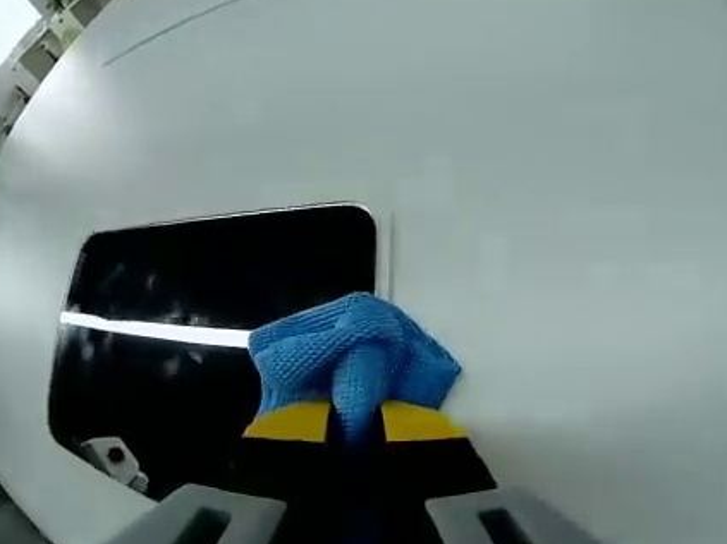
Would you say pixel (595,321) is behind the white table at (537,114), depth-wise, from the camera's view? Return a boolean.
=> False
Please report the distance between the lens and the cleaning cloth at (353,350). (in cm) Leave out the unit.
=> 10.8
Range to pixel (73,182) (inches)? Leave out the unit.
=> 10.5
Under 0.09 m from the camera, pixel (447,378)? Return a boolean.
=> False
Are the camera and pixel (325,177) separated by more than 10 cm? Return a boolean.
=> True
